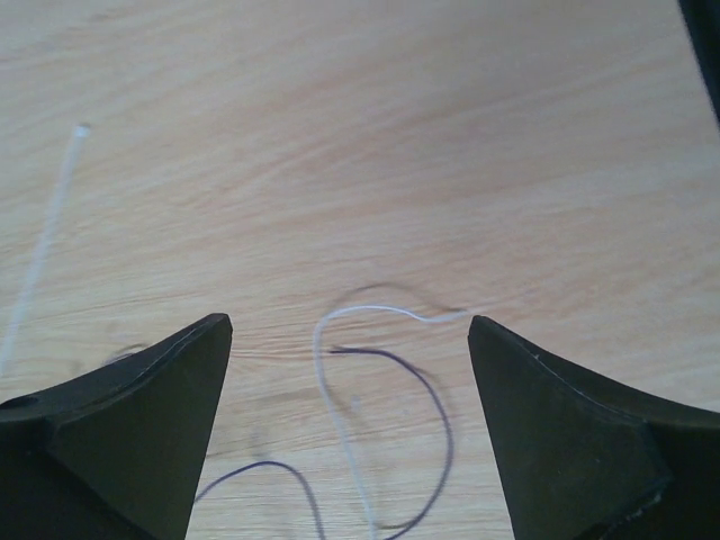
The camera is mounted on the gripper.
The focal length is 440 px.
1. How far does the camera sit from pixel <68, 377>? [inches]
13.0
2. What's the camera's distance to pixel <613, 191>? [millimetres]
245
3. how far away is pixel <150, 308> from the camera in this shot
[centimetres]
31.7
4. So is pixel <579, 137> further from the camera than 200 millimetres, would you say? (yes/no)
Yes.
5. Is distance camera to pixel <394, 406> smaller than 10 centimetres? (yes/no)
No.
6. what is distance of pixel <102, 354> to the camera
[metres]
0.325
